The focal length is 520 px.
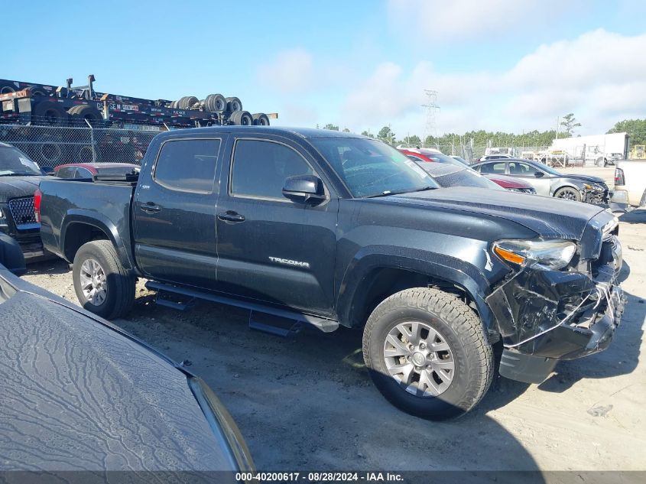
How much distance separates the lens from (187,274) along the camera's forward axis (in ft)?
15.3

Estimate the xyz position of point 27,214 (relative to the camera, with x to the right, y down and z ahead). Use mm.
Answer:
(-4214, -392, 7391)

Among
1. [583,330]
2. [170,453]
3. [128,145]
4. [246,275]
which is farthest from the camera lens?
[128,145]

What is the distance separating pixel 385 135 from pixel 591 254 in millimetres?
42324

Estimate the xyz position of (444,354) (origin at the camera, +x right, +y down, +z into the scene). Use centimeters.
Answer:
(80, 74, 343)

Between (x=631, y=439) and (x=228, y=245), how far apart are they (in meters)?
3.16

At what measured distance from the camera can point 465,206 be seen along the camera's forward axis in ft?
11.7

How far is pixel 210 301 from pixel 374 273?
1.70 metres

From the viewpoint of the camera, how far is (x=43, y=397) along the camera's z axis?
5.86 feet

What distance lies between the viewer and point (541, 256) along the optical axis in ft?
10.3

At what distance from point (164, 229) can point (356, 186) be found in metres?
1.86

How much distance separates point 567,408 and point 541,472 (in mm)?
873

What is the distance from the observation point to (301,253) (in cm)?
391

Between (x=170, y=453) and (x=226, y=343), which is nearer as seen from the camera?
(x=170, y=453)

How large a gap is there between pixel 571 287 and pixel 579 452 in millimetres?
1013

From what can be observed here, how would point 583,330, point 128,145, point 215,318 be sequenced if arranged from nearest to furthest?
point 583,330
point 215,318
point 128,145

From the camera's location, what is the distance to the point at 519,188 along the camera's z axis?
11250 millimetres

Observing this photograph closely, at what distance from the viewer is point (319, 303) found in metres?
3.90

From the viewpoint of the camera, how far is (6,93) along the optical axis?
1445 cm

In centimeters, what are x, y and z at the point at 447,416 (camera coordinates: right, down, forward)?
(81, 114, 338)

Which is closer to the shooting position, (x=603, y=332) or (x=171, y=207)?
(x=603, y=332)

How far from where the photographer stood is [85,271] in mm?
5473

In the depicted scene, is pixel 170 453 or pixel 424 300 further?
pixel 424 300
